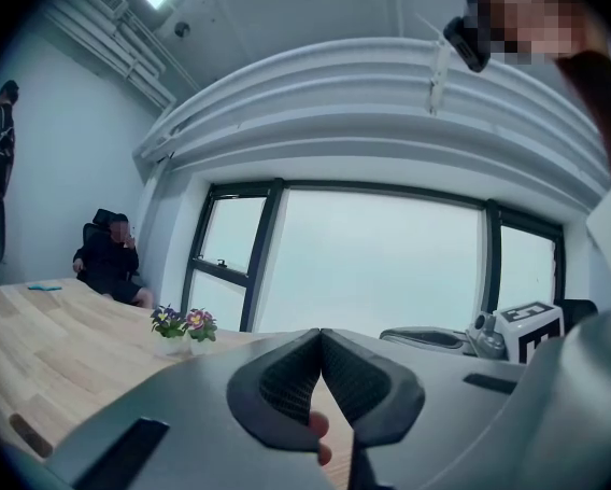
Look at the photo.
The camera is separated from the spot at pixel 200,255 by 157.3 cm.
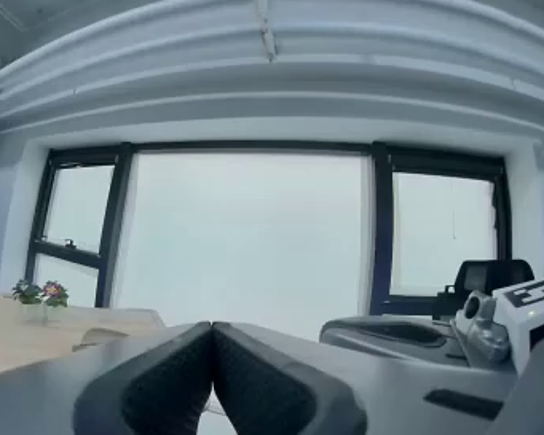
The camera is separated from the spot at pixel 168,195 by 147.4 cm.
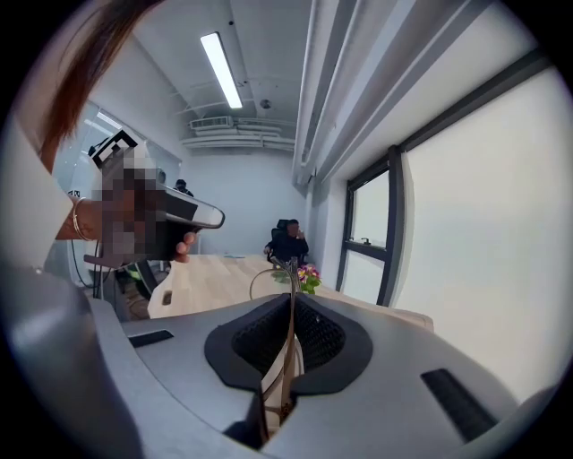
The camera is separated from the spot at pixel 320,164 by 191.9 cm.
